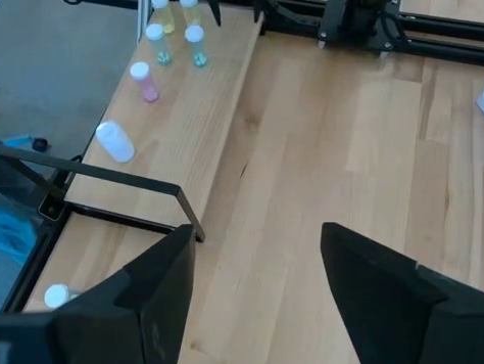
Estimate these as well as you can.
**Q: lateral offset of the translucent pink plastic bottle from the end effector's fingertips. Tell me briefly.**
Approximately 0.138 m to the left.

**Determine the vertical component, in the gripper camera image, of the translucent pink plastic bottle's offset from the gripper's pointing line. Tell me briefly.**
Go 0.038 m up.

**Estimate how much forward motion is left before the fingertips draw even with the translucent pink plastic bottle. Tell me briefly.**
Still 0.388 m.

